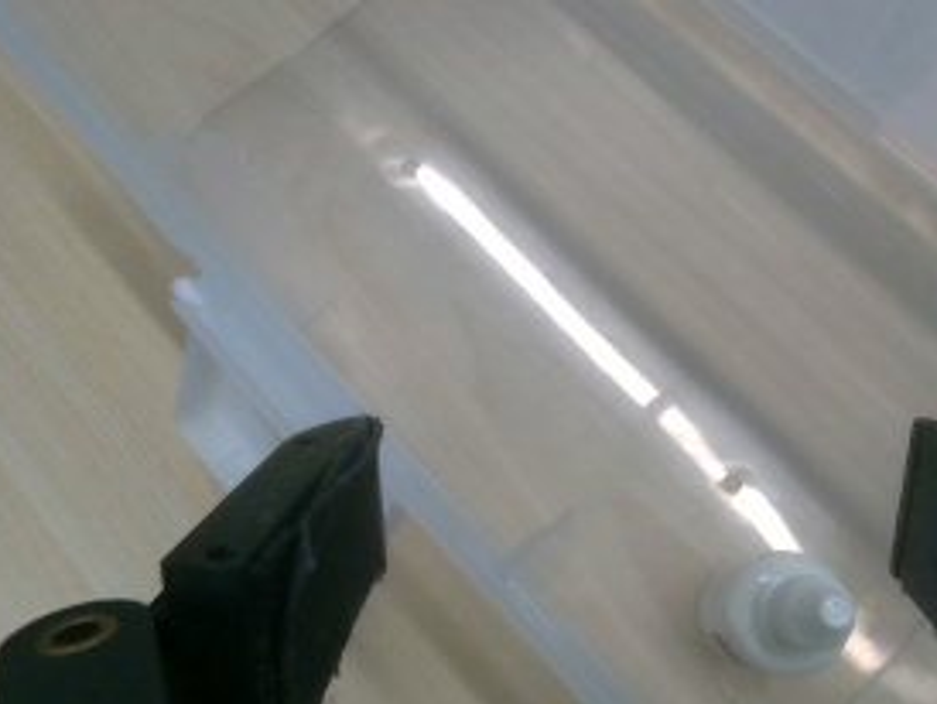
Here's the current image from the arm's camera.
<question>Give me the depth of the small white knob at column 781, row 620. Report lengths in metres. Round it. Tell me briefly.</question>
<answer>About 0.17 m.</answer>
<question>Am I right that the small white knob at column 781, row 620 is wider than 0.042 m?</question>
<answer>no</answer>
